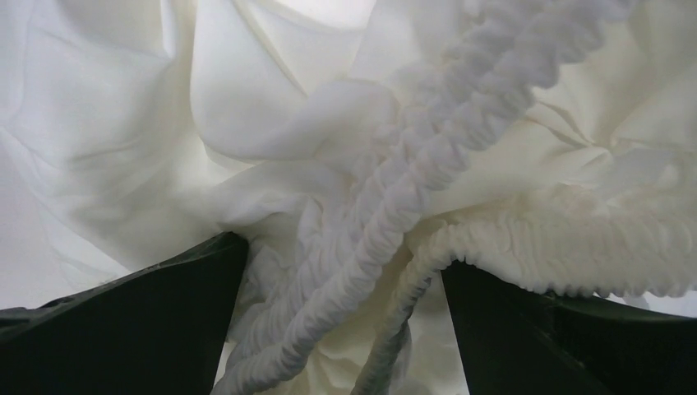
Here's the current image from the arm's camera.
Distance of point column 232, row 135 relative to point column 348, row 324 in mm?
76
Check: point column 671, row 42 nearer than 40 mm to camera?
No
So how far away from us is point column 420, row 82 in this picture in mm?
105
